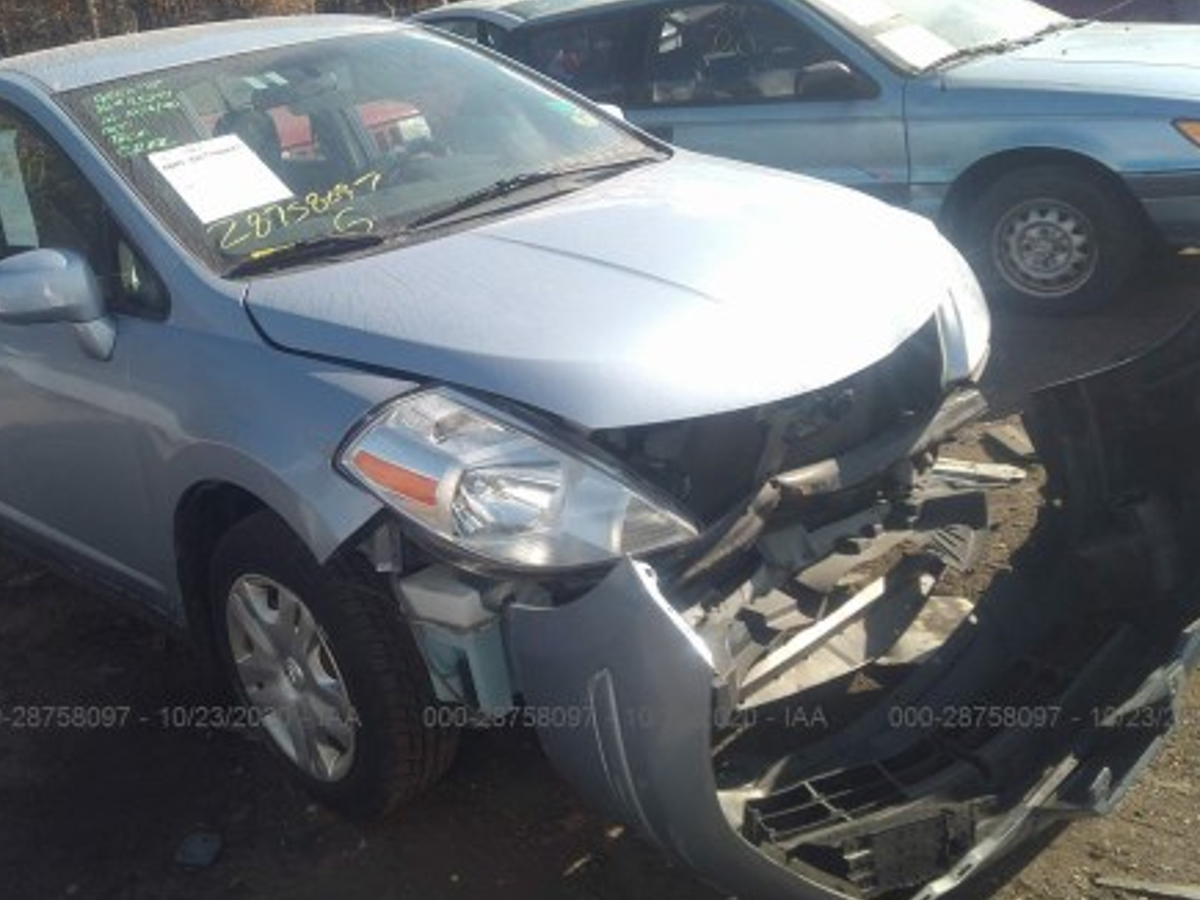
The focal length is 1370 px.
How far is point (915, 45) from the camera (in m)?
6.426
